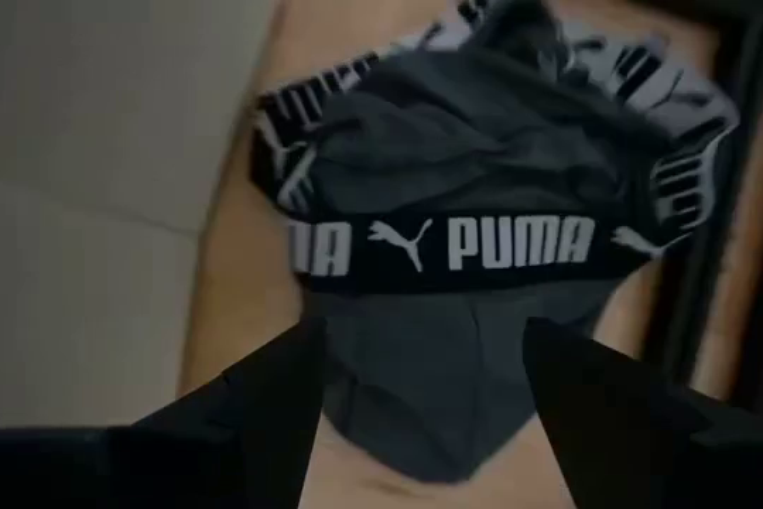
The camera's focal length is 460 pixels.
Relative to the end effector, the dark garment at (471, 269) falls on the right.
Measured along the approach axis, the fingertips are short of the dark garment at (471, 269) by 13cm.
